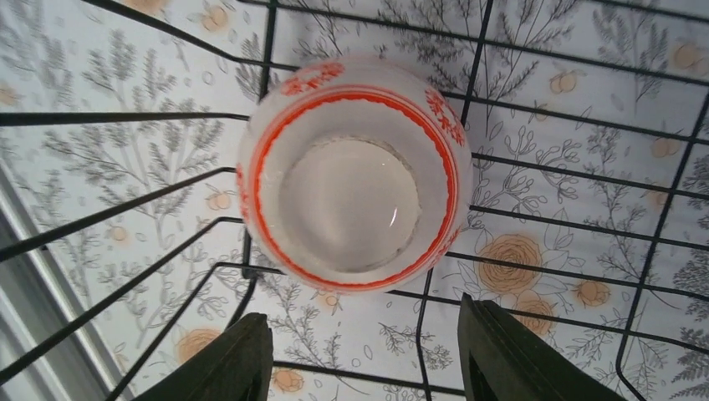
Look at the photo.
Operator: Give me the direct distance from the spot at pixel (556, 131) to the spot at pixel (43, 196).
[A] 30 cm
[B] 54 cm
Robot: [A] 30 cm
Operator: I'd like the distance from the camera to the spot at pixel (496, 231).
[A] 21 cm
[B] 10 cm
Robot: [A] 21 cm
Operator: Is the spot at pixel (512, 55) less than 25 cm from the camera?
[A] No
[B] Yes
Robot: [B] Yes
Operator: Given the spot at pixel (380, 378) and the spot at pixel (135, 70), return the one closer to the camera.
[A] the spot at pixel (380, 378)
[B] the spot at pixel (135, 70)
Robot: [B] the spot at pixel (135, 70)
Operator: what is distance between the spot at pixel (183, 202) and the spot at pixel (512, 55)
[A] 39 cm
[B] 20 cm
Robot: [B] 20 cm
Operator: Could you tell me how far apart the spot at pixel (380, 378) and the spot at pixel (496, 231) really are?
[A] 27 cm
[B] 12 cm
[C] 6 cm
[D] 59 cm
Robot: [B] 12 cm
